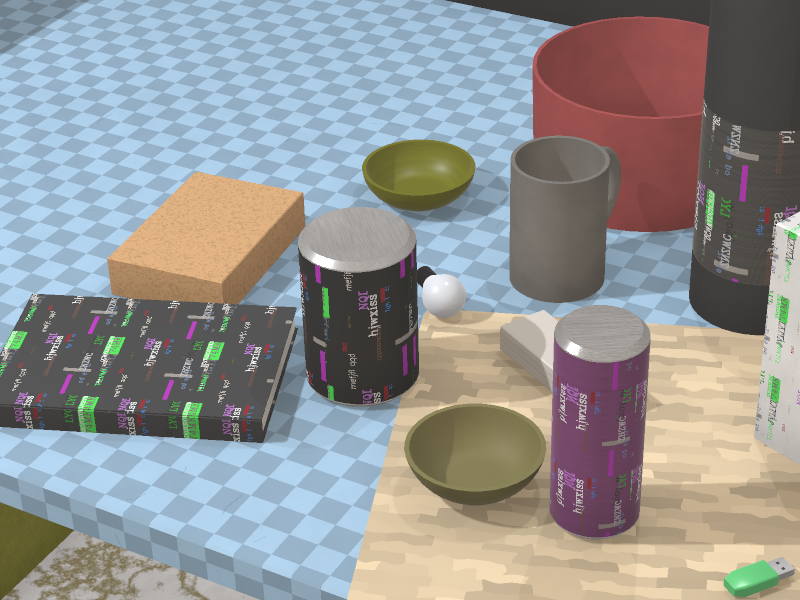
What's the extra depth of the bowl at (418, 174) beyond the can at (598, 420)?
A) 0.07 m
B) 0.40 m
C) 0.13 m
D) 0.22 m
Answer:
B
Where along the depth axis is the mug at (560, 216), counting from the camera?
A) 2.50 m
B) 1.24 m
C) 5.02 m
Answer:
B
dist the mug at (560, 216) to the can at (598, 420)?
A) 0.25 m
B) 0.53 m
Answer:
A
Check whether the distance from the camera to the box at (207, 242) is below 0.6 m.
A) No
B) Yes
Answer:
A
The spot at (206, 422) — depth?
A) 1.72 m
B) 1.15 m
Answer:
B
Which would the camera see as farther away: the spot at (260, 320) or the spot at (705, 39)?
A) the spot at (260, 320)
B) the spot at (705, 39)
Answer:
B
